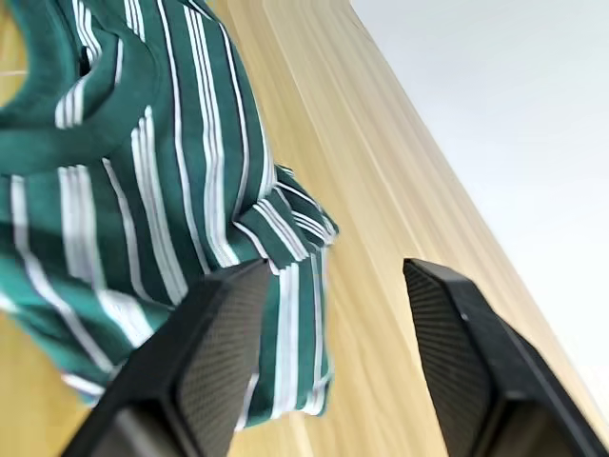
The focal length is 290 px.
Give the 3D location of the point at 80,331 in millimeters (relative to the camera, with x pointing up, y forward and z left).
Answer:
(-36, 119, 94)

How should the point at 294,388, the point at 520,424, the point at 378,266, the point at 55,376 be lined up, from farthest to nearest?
the point at 378,266 → the point at 294,388 → the point at 55,376 → the point at 520,424

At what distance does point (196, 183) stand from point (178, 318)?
144 mm

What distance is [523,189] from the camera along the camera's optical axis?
0.59 metres

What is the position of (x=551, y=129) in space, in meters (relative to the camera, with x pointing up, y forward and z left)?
(0.217, 0.543, -0.460)

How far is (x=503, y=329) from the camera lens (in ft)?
0.20

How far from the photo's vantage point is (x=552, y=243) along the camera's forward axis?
0.57 m

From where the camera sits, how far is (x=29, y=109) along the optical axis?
0.15 meters

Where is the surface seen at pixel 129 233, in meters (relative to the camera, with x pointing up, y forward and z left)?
(0.005, 0.152, 0.093)

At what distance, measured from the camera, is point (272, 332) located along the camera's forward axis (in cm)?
18.0

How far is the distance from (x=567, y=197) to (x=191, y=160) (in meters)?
0.67

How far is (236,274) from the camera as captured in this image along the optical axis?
7.9 cm

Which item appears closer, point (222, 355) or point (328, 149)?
point (222, 355)

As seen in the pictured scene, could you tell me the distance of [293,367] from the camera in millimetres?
181

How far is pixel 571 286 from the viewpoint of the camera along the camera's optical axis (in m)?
0.55

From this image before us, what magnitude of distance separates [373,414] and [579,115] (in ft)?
2.11

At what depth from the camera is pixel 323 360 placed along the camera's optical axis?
0.20 m

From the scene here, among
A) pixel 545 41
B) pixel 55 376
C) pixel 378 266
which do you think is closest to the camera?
pixel 55 376

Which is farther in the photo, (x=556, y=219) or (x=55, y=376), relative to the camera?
(x=556, y=219)

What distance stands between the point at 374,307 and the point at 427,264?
20.3cm

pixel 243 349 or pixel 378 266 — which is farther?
pixel 378 266

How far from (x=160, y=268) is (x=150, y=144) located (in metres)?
0.09

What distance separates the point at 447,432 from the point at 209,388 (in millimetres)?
57
